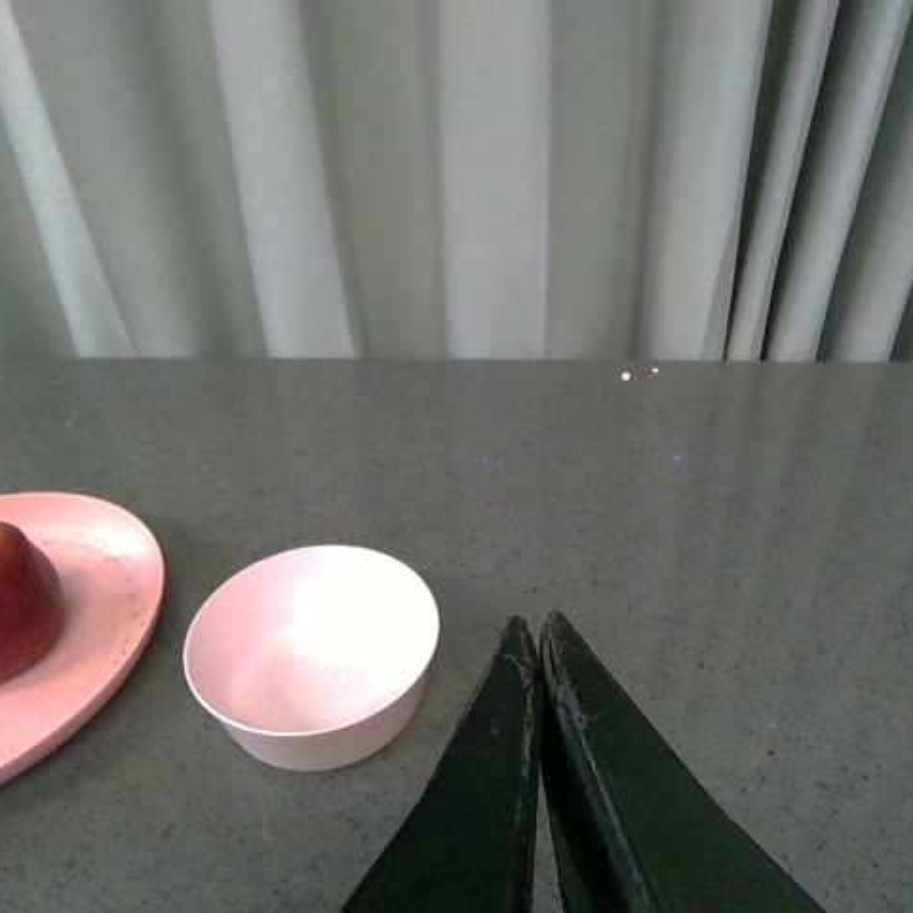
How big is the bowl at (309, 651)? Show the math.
True size ≈ 12.3 cm
Edge pixels: (232, 736), (404, 564)
Size in pixels = √((404 - 232)² + (736 - 564)²) = 243 px
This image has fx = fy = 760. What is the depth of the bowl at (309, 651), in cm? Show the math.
Depth = focal length · true size / size in pixels = 760 · 12.3 / 243 = 38.5 cm
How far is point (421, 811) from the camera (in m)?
0.066
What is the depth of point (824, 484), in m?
0.554
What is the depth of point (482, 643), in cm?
42.2
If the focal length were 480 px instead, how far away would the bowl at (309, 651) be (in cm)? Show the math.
Depth = focal length · true size / size in pixels = 480 · 12.3 / 243 = 24.3 cm
